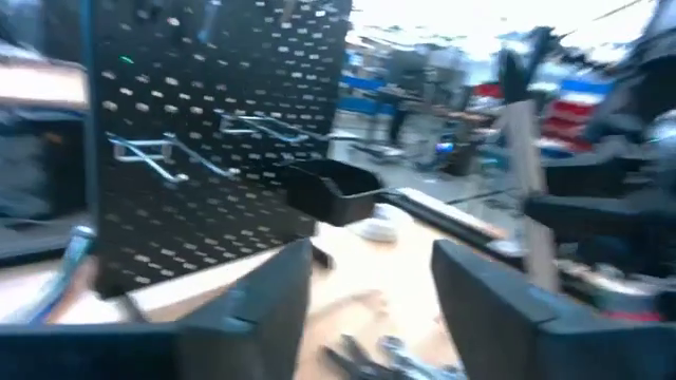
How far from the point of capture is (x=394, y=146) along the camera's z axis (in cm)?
487.5

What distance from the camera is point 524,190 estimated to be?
9.20 inches

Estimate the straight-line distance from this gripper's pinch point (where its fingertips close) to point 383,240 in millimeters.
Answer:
535

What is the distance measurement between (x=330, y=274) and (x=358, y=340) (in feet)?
0.42

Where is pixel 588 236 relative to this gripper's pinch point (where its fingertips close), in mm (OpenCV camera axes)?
(152, 10, 112)

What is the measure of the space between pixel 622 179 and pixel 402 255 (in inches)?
14.85

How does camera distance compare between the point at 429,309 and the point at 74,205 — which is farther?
the point at 74,205

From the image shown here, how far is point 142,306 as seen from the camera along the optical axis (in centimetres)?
36.2

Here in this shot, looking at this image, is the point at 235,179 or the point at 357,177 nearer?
the point at 235,179

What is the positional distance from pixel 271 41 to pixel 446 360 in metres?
0.41

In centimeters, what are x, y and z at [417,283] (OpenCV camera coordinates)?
(11.8, 13.9, 52.5)

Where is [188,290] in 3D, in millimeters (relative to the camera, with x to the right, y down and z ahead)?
(-180, 115, 402)

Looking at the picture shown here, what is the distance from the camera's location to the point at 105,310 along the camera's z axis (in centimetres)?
34.7

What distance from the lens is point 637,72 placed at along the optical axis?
42.6 centimetres

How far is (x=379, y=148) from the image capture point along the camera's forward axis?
4.84 metres

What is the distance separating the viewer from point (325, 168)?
483 millimetres

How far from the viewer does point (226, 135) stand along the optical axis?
0.38 metres

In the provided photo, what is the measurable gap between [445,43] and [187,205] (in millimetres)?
4771

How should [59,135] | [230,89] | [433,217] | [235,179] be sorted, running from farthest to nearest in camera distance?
[59,135], [433,217], [235,179], [230,89]

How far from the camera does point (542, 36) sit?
1009 mm

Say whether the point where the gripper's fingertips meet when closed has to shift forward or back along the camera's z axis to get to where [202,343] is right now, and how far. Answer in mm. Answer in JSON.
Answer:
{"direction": "back", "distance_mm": 70}

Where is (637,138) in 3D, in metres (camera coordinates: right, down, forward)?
(0.236, -0.043, 0.269)

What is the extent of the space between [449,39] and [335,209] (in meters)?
4.74

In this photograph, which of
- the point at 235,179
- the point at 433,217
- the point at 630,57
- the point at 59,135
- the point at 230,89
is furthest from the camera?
the point at 59,135

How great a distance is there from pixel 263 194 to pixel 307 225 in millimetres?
108

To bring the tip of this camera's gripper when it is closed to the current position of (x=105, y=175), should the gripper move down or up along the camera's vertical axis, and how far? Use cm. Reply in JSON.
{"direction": "up", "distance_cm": 3.5}
